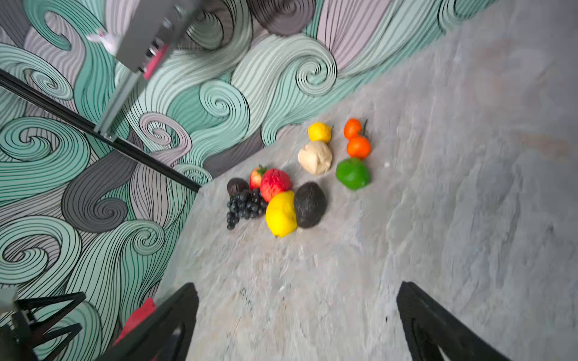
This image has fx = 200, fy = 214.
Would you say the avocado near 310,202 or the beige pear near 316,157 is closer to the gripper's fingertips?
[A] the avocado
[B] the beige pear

A

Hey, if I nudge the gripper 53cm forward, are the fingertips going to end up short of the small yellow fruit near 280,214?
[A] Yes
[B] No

B

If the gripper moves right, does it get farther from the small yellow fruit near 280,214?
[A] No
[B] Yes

B

